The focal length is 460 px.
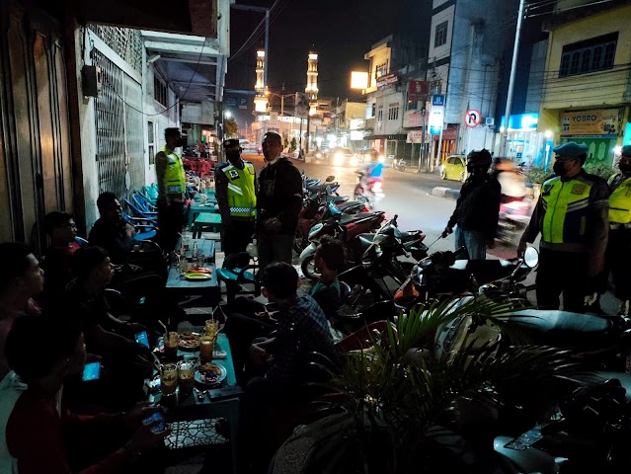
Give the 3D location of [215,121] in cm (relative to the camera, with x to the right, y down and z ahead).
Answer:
(-498, -575, 2280)

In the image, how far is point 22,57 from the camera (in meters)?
4.22

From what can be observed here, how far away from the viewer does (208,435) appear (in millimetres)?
3456

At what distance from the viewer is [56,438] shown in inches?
68.9

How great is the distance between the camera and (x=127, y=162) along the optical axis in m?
9.53

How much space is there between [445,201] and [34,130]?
14.6m

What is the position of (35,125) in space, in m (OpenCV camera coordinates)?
(-2.75, -1.09, 4.48)

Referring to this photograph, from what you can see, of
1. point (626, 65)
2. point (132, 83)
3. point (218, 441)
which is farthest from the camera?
point (626, 65)

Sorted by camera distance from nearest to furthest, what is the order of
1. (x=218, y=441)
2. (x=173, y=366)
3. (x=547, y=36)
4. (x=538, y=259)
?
(x=173, y=366), (x=218, y=441), (x=538, y=259), (x=547, y=36)

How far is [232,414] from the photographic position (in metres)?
2.63

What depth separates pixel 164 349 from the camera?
3.09m

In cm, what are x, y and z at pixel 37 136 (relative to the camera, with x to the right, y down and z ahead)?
(-276, -99, 453)

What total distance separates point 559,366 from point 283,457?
4.45ft

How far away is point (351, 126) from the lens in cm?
6006

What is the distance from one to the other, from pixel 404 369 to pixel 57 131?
4869mm

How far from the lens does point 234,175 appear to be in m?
6.38

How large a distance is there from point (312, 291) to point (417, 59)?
46.3m

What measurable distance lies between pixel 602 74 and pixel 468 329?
73.8 feet

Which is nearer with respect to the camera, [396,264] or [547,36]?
[396,264]

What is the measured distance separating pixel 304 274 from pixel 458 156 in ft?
69.3

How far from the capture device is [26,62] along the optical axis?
4.30m

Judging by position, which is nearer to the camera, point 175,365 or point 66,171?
point 175,365

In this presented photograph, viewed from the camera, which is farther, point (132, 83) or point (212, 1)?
point (132, 83)
